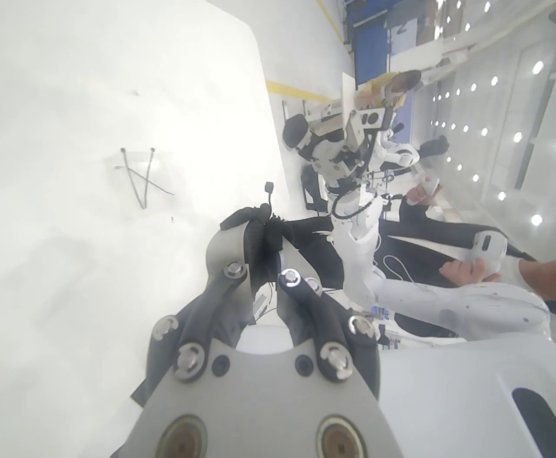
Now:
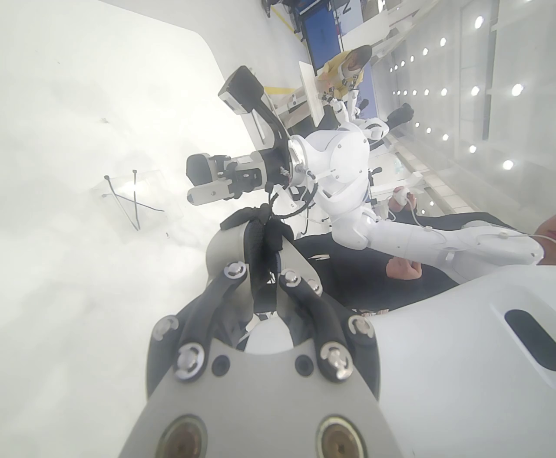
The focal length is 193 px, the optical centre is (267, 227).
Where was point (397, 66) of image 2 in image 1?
[441, 96]
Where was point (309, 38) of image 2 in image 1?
[357, 52]
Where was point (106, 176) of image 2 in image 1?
[122, 148]
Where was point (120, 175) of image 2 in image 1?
[137, 151]
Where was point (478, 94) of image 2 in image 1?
[520, 141]
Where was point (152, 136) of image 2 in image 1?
[179, 118]
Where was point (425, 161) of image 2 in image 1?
[448, 198]
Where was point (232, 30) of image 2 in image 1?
[282, 30]
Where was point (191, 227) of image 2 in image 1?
[197, 217]
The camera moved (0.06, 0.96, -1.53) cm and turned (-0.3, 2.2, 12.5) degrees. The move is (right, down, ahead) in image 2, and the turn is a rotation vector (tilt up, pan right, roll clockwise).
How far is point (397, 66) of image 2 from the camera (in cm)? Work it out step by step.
In image 1: (441, 96)
Lens distortion: small
Without the rotation = (441, 96) rotated by (0.3, -2.2, -12.5) degrees = (397, 66)
Disparity in x = 397 − 397 = 0 px, too small to triangulate
Depth ≈ 543.7 cm
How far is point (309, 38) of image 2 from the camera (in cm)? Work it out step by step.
In image 1: (357, 52)
Lens distortion: small
Without the rotation = (357, 52) rotated by (0.3, -2.2, -12.5) degrees = (309, 38)
Disparity in x = 309 − 309 = 0 px, too small to triangulate
Depth ≈ 527.7 cm
